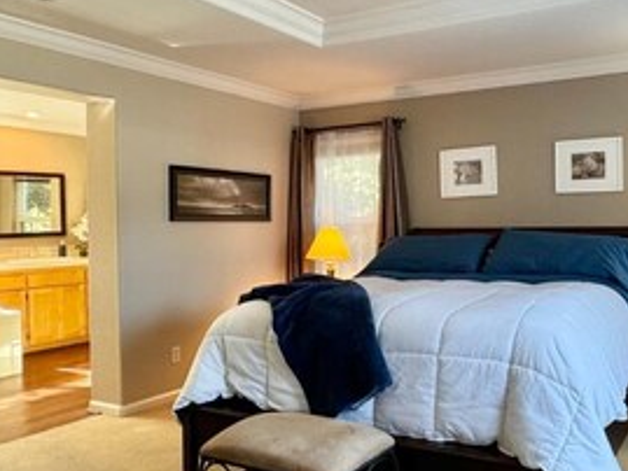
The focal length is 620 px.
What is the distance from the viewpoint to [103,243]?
14.9ft

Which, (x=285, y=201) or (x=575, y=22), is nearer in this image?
(x=575, y=22)

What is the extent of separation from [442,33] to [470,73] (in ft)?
3.43

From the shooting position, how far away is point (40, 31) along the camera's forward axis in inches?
158

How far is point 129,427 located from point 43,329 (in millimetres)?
2995

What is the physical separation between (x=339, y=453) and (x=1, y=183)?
6.06 metres

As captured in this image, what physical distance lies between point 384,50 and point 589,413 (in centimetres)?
280

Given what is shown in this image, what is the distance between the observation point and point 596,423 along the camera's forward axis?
6.79 feet

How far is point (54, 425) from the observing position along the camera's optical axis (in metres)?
4.37

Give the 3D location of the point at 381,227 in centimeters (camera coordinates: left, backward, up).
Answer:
(-61, -510, 7)

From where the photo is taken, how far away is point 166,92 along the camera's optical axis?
475 centimetres

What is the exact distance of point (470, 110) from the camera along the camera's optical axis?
15.6 feet

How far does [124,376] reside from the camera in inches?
176

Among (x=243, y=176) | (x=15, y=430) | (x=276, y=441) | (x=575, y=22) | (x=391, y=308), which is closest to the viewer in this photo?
(x=276, y=441)

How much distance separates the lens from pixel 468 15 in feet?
11.2

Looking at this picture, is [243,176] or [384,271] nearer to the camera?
[384,271]

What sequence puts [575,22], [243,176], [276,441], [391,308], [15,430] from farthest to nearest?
[243,176] → [15,430] → [575,22] → [391,308] → [276,441]

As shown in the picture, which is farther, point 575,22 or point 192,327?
point 192,327

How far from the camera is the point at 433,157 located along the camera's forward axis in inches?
196

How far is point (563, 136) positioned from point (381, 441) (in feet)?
9.80

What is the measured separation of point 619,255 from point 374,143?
7.69ft

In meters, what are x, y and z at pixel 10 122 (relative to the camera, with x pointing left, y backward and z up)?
(2.94, -7.12, 1.16)

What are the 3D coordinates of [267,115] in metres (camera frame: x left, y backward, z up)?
(0.32, -5.51, 1.03)
